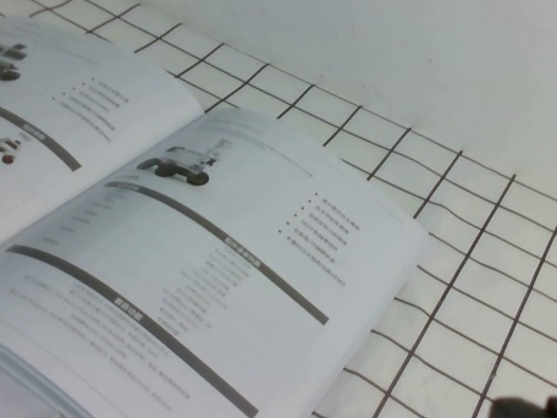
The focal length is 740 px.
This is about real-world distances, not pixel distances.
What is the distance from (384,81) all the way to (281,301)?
0.274 metres

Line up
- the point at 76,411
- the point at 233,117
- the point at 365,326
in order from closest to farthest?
the point at 76,411
the point at 365,326
the point at 233,117

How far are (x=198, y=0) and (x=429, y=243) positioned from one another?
321mm

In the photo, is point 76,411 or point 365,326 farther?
point 365,326

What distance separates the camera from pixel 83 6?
68.9cm

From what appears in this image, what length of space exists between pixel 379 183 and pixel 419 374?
18.2 centimetres

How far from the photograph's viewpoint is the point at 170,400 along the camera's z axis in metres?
0.370

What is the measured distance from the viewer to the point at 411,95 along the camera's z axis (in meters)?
0.640

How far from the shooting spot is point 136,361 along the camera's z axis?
37.6 cm

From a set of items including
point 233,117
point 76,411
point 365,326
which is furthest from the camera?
point 233,117

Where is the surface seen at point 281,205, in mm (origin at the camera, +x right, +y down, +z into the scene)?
(2, -2, 497)

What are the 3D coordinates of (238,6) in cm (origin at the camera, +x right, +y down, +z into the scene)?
(-3.6, -18.0, 67.5)

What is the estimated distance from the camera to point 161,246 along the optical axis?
0.438 m

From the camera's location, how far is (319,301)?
17.97 inches

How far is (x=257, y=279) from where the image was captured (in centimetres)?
44.6

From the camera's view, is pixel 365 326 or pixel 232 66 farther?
pixel 232 66

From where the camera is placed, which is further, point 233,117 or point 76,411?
point 233,117

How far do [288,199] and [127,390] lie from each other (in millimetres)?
190

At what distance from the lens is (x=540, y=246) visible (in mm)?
567

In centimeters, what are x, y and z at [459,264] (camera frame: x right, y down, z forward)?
(12.8, 4.0, 53.0)

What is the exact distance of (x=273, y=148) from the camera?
54.1cm

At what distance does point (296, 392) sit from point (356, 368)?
4.7 centimetres

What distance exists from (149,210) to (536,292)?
275 mm
